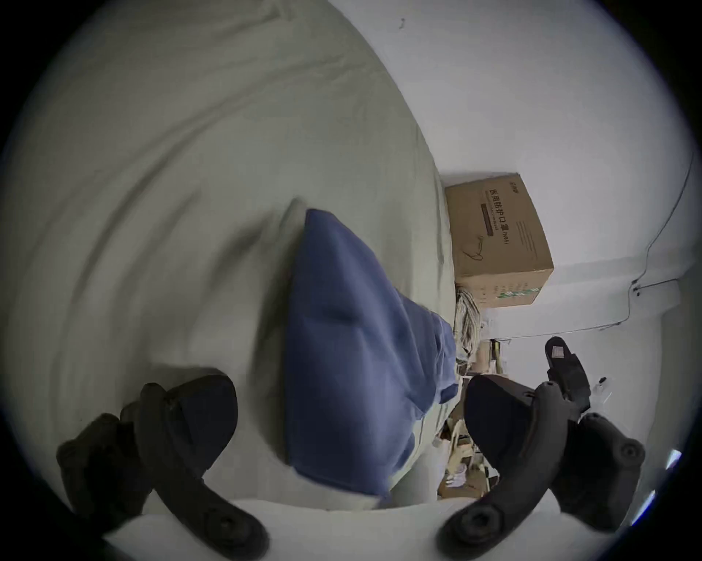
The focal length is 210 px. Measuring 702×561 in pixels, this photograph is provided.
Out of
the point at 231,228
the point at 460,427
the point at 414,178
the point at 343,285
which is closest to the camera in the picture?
the point at 231,228

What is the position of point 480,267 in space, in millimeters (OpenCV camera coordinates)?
(586, -65, 831)

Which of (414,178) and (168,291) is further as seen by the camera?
(414,178)

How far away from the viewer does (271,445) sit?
0.319 feet

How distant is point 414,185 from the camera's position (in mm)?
423

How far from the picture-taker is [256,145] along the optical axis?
0.109 m

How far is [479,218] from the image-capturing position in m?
0.911

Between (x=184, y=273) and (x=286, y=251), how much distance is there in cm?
6.6

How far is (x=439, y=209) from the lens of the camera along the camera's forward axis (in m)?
0.693

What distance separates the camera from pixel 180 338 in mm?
70

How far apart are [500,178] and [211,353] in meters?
1.389

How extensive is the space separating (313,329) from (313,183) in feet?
0.371

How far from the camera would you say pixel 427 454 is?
0.699m

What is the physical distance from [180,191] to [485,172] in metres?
1.324

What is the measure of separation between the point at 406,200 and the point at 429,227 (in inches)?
6.67

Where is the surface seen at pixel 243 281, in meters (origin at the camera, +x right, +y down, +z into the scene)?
(-0.058, 0.000, 0.102)

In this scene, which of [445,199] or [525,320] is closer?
[445,199]

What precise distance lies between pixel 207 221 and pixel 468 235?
1.076 meters

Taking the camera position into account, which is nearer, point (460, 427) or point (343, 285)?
point (343, 285)

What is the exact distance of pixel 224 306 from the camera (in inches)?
3.60

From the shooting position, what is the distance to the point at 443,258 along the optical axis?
0.610 metres

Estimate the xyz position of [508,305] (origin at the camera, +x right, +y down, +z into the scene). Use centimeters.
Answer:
(100.3, 15.3, 107.8)

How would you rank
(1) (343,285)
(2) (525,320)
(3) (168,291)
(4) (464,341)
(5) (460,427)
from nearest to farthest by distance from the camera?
(3) (168,291)
(1) (343,285)
(4) (464,341)
(5) (460,427)
(2) (525,320)
